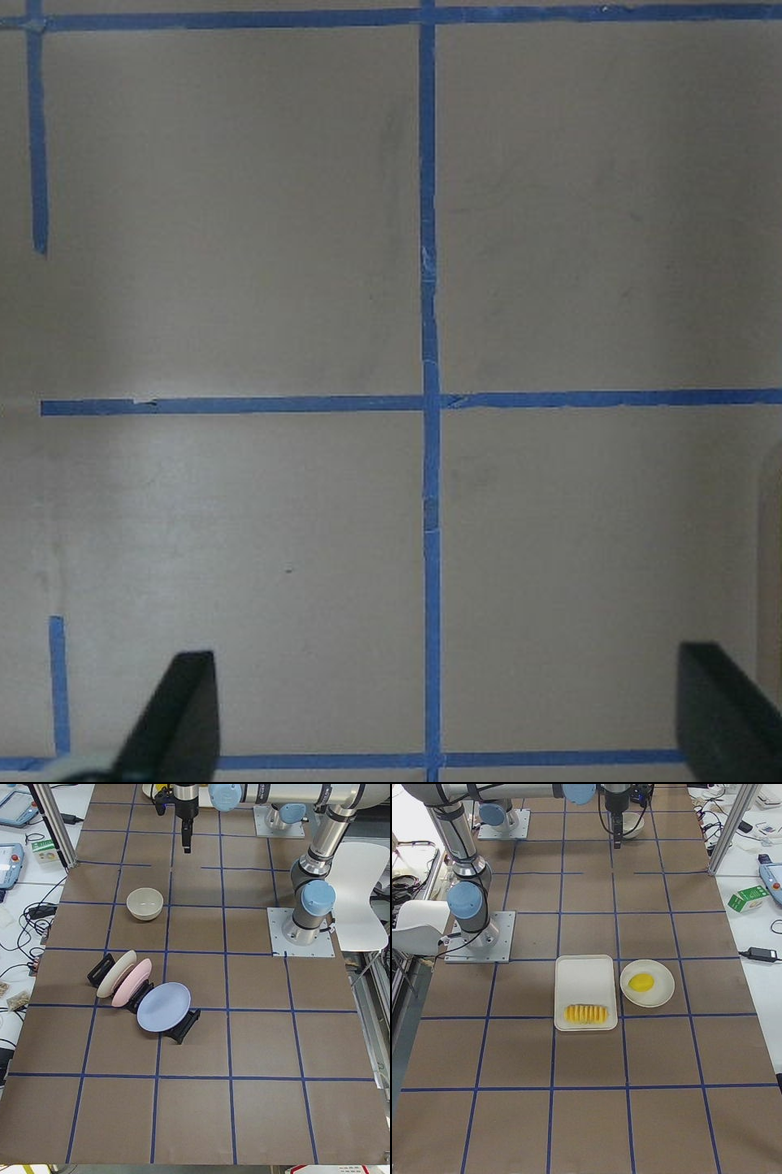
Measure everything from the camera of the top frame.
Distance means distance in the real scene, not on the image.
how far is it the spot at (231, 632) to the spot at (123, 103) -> The distance is about 34.3 cm.
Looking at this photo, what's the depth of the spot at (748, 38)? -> The camera is 46.6 cm from the spot at (748, 38).
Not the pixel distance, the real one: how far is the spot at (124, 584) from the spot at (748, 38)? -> Around 52.2 cm, point to point.
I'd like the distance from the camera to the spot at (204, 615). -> 49.3 cm, roughly.
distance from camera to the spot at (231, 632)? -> Roughly 49.4 cm from the viewpoint.
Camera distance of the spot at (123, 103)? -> The spot at (123, 103) sits about 46.8 cm away.
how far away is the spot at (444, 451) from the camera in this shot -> I'd say 48.6 cm.
